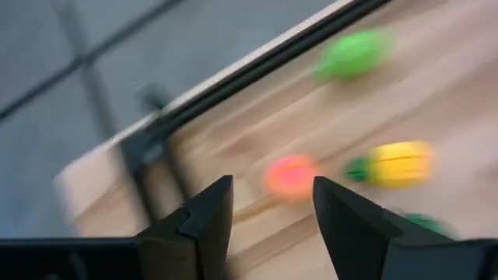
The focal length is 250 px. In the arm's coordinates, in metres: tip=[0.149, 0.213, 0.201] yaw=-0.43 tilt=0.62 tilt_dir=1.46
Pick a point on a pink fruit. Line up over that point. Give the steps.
Pink fruit: pixel (290, 176)
Spot straight below the gripper: (297, 195)
Error right in the picture ≈ -0.006 m
Error up in the picture ≈ 0.021 m
Picture right, in the arm's axes = (cos(yaw), sin(yaw)) = (cos(-0.43), sin(-0.43)) = (0.909, -0.417)
Picture up, in the arm's axes = (-sin(yaw), cos(yaw)) = (0.417, 0.909)
Move = error right * picture right + error up * picture up = -0.006 * (0.909, -0.417) + 0.021 * (0.417, 0.909) = (0.003, 0.022) m
Goal = tip + move = (0.149, 0.213) + (0.003, 0.022) = (0.152, 0.235) m
Distance to move = sqrt(0.003^2 + 0.022^2) = 0.022 m
Lined up before the move (within 0.02 m)? 0.022 >= 0.02, so no
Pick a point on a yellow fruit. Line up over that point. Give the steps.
Yellow fruit: pixel (398, 162)
Spot straight below the gripper: (297, 195)
Error right in the picture ≈ 0.103 m
Error up in the picture ≈ 0.030 m
Picture right, in the arm's axes = (cos(yaw), sin(yaw)) = (cos(-0.43), sin(-0.43)) = (0.909, -0.417)
Picture up, in the arm's axes = (-sin(yaw), cos(yaw)) = (0.417, 0.909)
Move = error right * picture right + error up * picture up = 0.103 * (0.909, -0.417) + 0.030 * (0.417, 0.909) = (0.106, -0.016) m
Goal = tip + move = (0.149, 0.213) + (0.106, -0.016) = (0.255, 0.197) m
Distance to move = sqrt(0.106^2 + (-0.016)^2) = 0.107 m
Lined up before the move (within 0.02 m)? 0.107 >= 0.02, so no
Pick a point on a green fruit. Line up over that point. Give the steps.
Green fruit: pixel (354, 54)
Spot straight below the gripper: (297, 195)
Error right in the picture ≈ 0.071 m
Error up in the picture ≈ 0.149 m
Picture right, in the arm's axes = (cos(yaw), sin(yaw)) = (cos(-0.43), sin(-0.43)) = (0.909, -0.417)
Picture up, in the arm's axes = (-sin(yaw), cos(yaw)) = (0.417, 0.909)
Move = error right * picture right + error up * picture up = 0.071 * (0.909, -0.417) + 0.149 * (0.417, 0.909) = (0.127, 0.106) m
Goal = tip + move = (0.149, 0.213) + (0.127, 0.106) = (0.276, 0.319) m
Distance to move = sqrt(0.127^2 + 0.106^2) = 0.165 m
Lined up before the move (within 0.02 m)? 0.165 >= 0.02, so no
